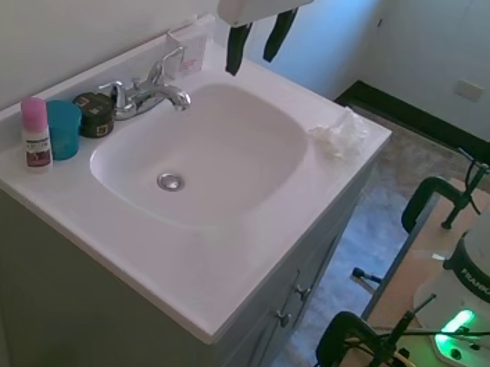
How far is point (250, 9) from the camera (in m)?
0.74
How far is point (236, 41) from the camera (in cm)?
79.4
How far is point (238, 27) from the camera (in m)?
0.78
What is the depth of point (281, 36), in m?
0.86
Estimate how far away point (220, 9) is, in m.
0.74
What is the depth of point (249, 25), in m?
0.77
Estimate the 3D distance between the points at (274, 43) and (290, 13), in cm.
5.7
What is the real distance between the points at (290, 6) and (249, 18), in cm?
9.3
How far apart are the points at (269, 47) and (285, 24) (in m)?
0.05
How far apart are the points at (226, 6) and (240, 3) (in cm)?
2.1
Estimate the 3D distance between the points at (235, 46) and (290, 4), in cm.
10.2
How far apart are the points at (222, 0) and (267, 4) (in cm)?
7.0
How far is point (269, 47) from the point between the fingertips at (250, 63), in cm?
4.4
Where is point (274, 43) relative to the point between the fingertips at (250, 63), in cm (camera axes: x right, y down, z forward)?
3.8, -3.2, 0.3
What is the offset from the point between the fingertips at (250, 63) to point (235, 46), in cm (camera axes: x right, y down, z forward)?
-2.9, -1.0, -6.4
